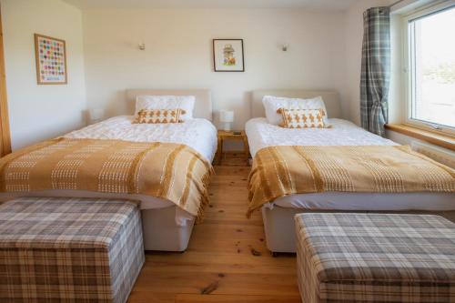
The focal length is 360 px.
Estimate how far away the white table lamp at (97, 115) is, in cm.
462.5
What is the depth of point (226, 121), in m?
4.484
